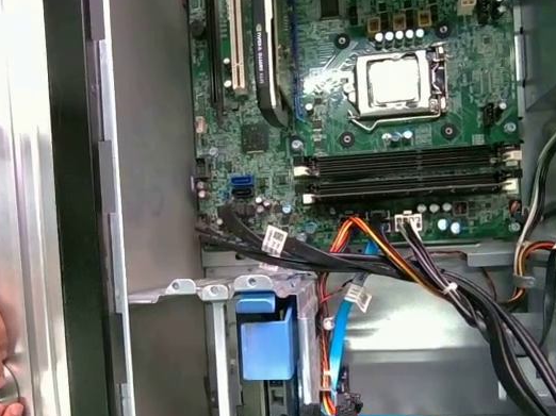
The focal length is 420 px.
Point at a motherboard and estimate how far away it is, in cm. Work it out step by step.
Location: (369, 107)
Endpoints: (195, 121), (518, 121)
Apparent size = 518 - 195 = 323 px
Real size ≈ 24.1 cm
Distance from the camera = focal length × real size / apparent size = 420 × 24.1 / 323 = 31.3 cm
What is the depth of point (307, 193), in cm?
30.8
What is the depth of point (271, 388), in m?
0.19
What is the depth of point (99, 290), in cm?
18.0
